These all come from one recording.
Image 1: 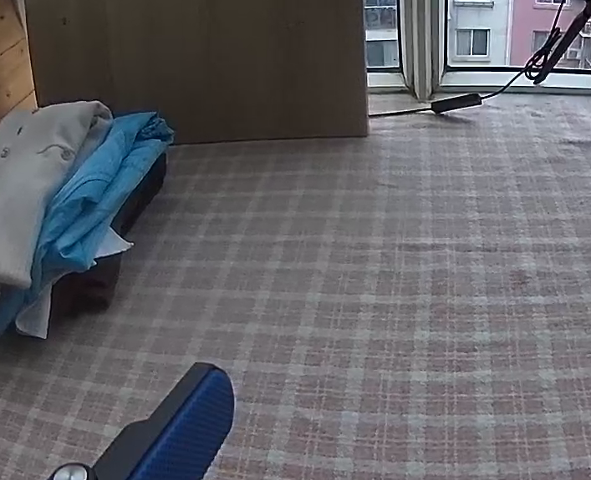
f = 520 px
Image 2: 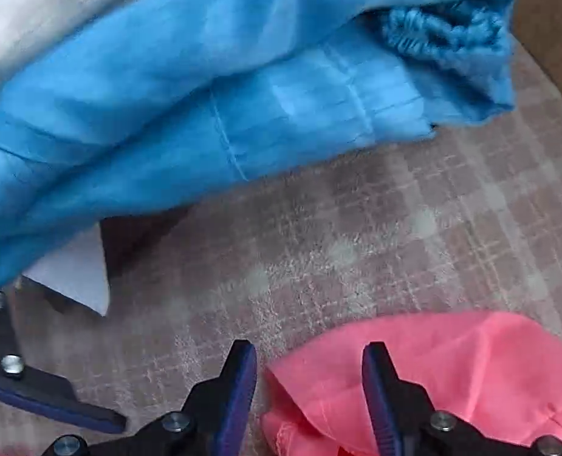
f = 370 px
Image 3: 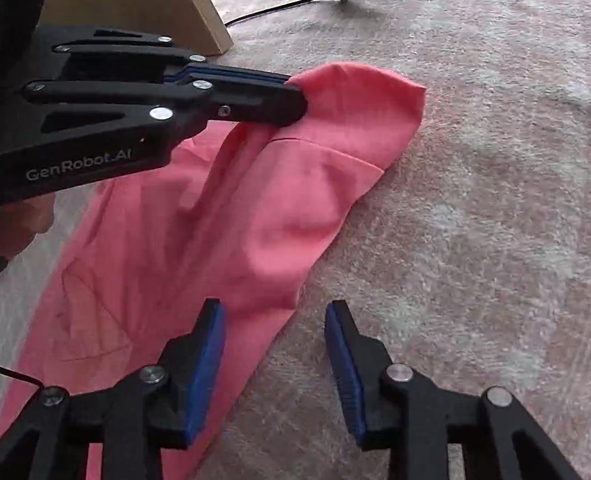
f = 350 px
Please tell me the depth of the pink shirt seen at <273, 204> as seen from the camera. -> 13.8 cm.
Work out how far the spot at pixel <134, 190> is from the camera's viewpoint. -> 19.1 cm.
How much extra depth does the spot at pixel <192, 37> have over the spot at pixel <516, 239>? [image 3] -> 15.7 cm.
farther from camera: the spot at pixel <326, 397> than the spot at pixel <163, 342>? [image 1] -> No.
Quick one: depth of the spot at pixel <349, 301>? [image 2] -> 15.1 cm.
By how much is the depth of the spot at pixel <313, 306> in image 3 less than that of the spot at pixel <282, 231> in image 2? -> 3.4 cm.
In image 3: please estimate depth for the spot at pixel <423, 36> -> 16.7 cm.
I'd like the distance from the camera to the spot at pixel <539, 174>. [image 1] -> 53.4 cm.
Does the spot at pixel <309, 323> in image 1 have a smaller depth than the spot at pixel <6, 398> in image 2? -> No.
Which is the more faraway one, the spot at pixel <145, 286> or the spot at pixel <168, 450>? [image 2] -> The spot at pixel <145, 286>.
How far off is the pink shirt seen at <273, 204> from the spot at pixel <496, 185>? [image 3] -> 9.0 cm.
